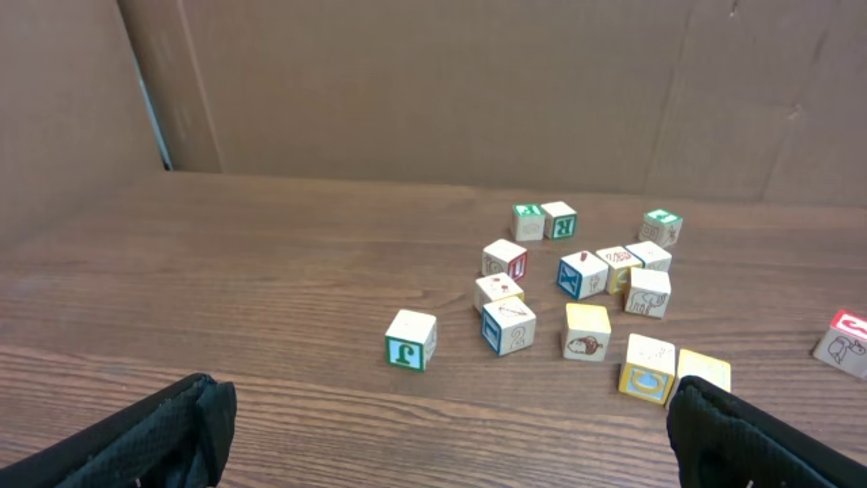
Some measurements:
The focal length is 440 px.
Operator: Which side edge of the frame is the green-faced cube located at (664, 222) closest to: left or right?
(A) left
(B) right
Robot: (B) right
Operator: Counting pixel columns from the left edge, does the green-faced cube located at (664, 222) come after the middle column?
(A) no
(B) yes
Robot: (B) yes
